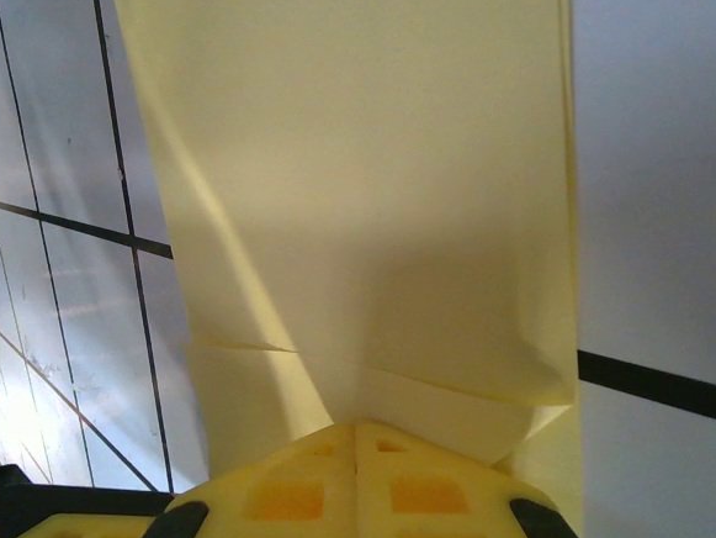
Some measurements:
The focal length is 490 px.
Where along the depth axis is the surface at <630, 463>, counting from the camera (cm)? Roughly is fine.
6
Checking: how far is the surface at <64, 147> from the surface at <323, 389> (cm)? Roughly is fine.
14
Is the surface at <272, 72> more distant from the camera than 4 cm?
yes
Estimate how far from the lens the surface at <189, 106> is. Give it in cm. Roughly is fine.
11
